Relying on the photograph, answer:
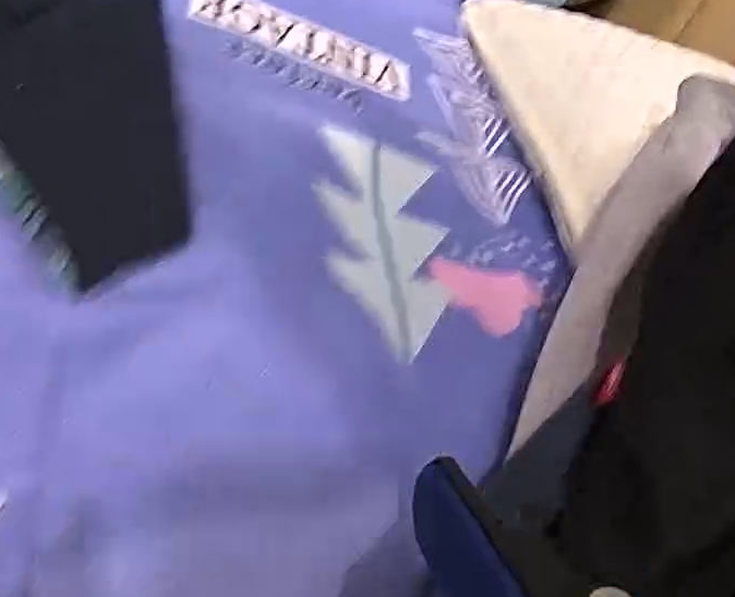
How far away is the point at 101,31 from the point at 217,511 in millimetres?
220

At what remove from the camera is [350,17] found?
1.603 feet

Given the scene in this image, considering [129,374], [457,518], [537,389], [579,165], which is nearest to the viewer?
[457,518]

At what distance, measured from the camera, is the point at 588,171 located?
0.433 m

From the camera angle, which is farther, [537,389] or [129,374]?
[537,389]

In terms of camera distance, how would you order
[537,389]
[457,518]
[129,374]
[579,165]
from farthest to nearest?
[579,165] → [537,389] → [129,374] → [457,518]

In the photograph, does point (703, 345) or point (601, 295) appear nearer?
point (703, 345)

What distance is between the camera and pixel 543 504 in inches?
10.65

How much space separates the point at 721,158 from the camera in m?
0.279

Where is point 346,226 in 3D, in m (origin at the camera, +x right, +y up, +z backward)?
(-0.012, 0.041, -0.382)

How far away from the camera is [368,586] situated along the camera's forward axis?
9.69 inches

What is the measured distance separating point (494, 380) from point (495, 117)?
256mm

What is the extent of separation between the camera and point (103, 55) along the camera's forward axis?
10.84 inches

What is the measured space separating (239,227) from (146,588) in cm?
18.6

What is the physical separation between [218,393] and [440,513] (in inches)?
6.56

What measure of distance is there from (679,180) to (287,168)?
0.734 feet

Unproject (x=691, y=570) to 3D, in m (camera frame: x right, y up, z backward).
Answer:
(0.135, -0.103, -0.229)

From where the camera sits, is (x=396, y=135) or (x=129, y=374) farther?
(x=396, y=135)

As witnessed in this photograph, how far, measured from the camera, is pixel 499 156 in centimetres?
51.1

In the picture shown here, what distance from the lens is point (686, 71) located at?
48.5 cm

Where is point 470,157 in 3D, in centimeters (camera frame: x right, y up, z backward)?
(8.0, 10.3, -49.1)

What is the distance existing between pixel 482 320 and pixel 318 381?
0.438 ft

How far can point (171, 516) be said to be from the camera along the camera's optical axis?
22.2cm
